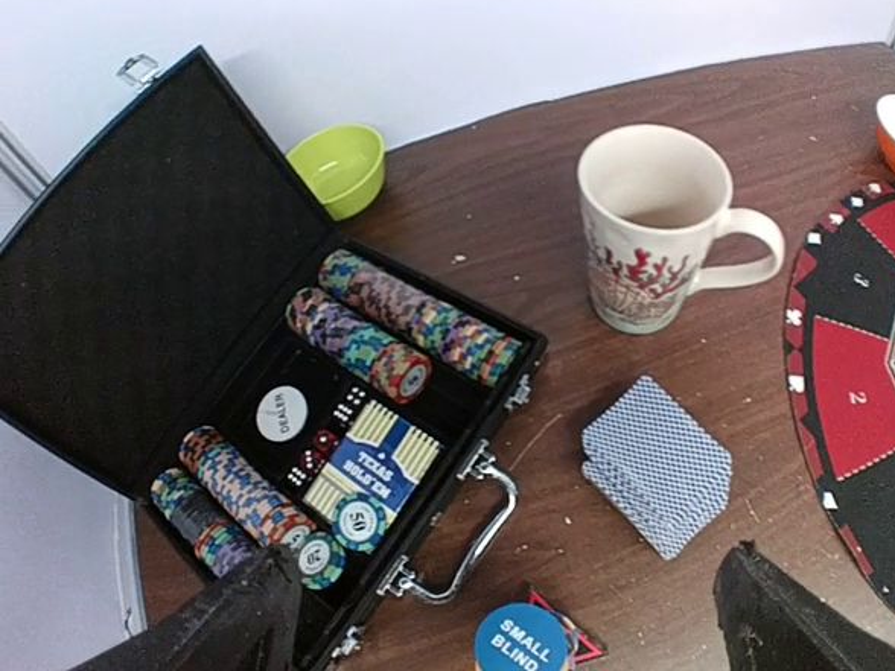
Input: To keep the patterned mug at 658,190 in view, which half of the photo should you cover, the left or right?
Output: left
Input: Suppose you trimmed away the left half of the picture. Would most of the black carry case at 154,268 remain?
Output: no
